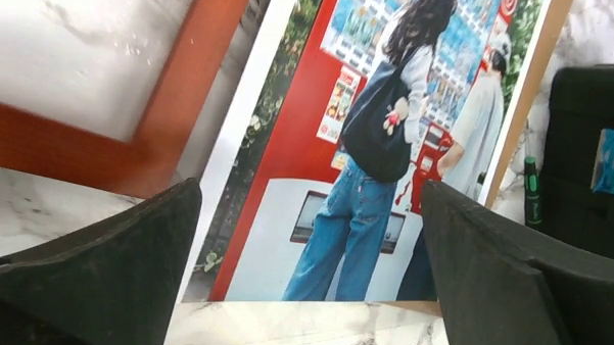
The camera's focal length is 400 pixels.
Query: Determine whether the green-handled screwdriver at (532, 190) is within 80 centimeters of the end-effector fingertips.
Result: yep
